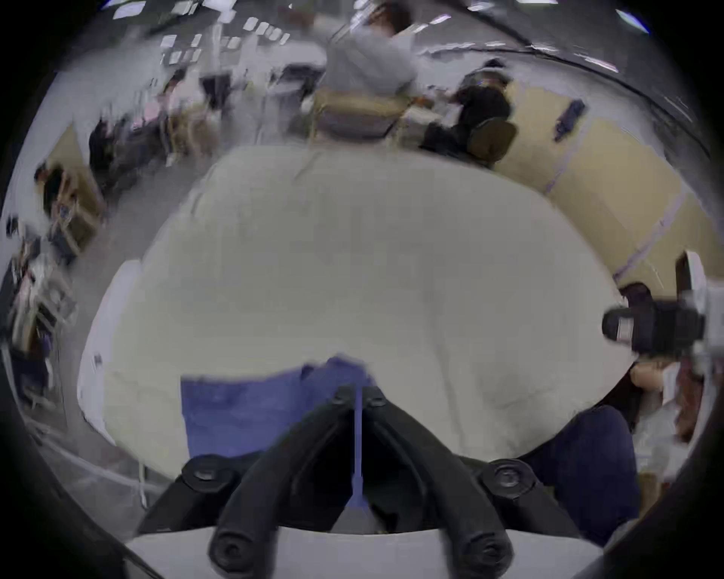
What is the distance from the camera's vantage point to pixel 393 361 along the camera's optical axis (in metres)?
0.344

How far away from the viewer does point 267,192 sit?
0.562 m

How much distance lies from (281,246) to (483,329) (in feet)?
1.549

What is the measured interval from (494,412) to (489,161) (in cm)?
173.5

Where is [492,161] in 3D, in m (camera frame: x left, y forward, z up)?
(-1.020, 1.277, 1.008)

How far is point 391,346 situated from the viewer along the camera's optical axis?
0.357 meters

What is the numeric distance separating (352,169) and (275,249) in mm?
459

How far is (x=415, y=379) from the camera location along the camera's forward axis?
32.9 cm

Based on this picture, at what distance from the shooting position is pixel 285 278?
16.03 inches

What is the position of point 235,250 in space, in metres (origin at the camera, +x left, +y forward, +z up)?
(0.287, 0.429, 0.092)

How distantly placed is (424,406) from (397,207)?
51.7cm

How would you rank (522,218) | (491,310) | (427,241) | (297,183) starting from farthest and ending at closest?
(522,218), (297,183), (427,241), (491,310)

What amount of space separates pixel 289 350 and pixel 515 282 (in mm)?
576

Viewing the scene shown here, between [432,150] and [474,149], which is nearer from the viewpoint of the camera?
[474,149]

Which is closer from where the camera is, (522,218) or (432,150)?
(522,218)

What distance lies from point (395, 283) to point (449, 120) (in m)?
1.725

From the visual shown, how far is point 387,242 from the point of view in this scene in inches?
19.60

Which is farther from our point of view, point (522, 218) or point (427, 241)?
point (522, 218)

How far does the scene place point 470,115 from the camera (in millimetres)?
1068

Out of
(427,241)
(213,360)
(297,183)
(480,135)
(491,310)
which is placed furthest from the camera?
(480,135)

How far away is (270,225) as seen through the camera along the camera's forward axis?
48.4cm

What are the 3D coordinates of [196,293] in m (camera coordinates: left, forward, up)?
(0.341, 0.358, -0.006)

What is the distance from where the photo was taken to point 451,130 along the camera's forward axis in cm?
127.3
